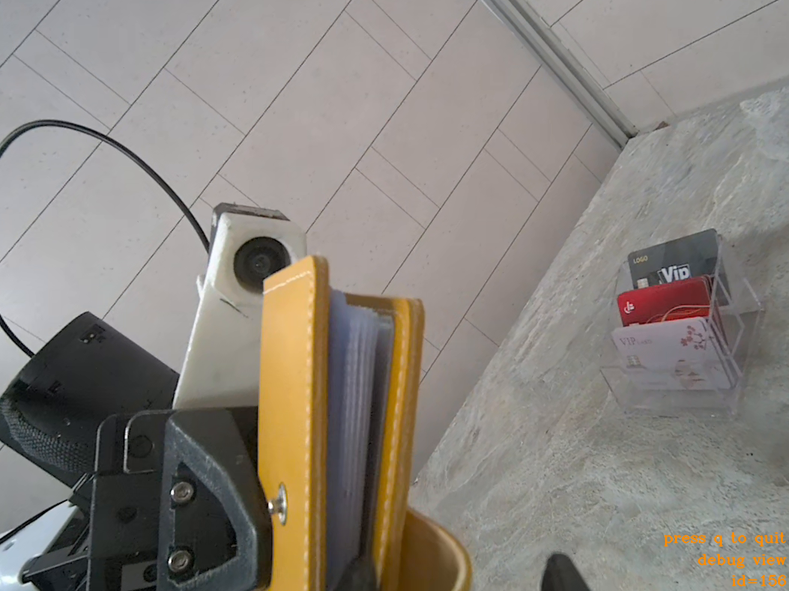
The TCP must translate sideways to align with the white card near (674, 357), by 18 cm right.
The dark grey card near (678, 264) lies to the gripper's right.
